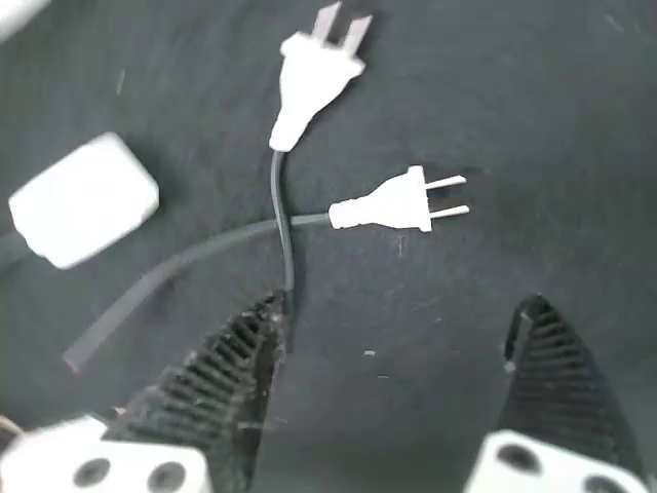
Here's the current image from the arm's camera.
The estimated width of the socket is 38 mm.
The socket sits 172 mm from the camera.
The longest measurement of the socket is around 54 mm.
